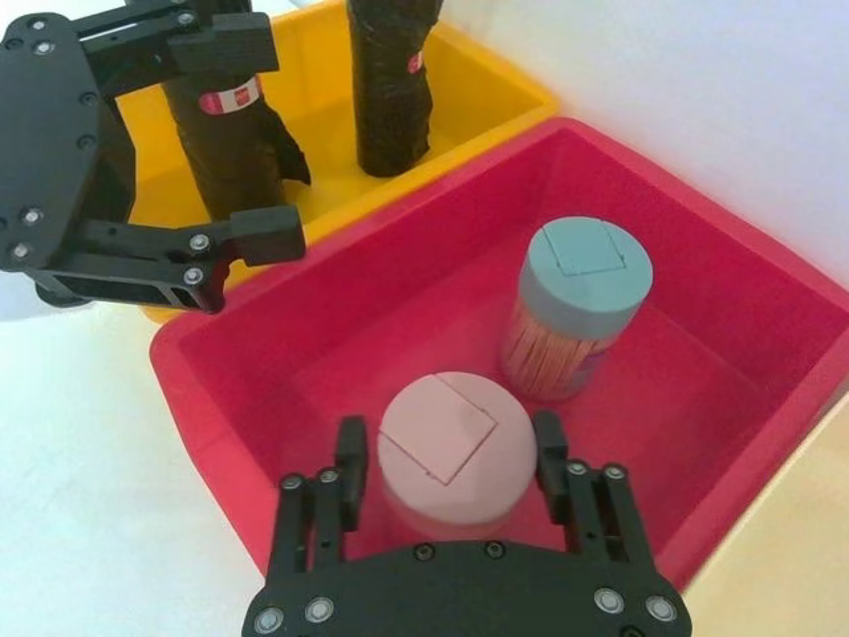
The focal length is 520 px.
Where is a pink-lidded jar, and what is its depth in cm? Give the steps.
Location: (459, 450)
Edge pixels: (377, 449), (535, 449)
Size in pixels = 535 - 377 = 158 px
Physical size ≈ 4.3 cm
Depth = focal length × physical size / size in pixels = 520 × 4.3 / 158 = 14.2 cm
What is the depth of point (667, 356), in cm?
26.8
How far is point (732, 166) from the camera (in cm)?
24.8
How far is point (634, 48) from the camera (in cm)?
25.7
